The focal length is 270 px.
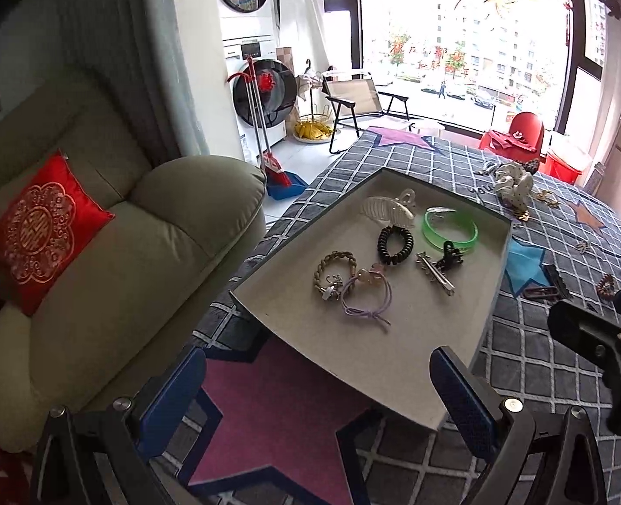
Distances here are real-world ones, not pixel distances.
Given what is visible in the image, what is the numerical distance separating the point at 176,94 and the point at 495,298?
3.135ft

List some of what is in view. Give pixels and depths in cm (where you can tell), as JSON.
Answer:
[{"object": "purple hair tie", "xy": [364, 297]}, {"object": "shallow grey tray", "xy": [405, 390], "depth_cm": 18.8}, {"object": "black coil tie", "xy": [395, 245]}, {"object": "green bangle", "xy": [449, 229]}, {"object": "red cushion", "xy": [41, 229]}, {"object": "green armchair", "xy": [110, 251], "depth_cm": 49.4}]

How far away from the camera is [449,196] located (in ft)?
1.094

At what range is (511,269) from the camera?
26.7 centimetres

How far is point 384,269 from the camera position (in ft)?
0.887

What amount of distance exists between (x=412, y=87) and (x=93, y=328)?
96.08 inches

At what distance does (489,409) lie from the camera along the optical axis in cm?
5.8

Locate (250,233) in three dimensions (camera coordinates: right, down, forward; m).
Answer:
(-0.137, -0.043, 0.604)

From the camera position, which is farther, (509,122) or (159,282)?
(509,122)

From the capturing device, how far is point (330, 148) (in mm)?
1817

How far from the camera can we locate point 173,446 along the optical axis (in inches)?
6.31

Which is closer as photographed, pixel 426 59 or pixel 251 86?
pixel 251 86

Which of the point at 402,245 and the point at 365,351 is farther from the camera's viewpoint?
the point at 402,245

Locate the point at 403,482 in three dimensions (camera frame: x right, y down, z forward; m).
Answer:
(0.068, 0.167, 0.133)

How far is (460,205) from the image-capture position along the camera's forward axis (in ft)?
1.070

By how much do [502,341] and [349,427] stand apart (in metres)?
0.170

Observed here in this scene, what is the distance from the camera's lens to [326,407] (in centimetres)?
18.7

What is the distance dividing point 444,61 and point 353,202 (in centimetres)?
211.1
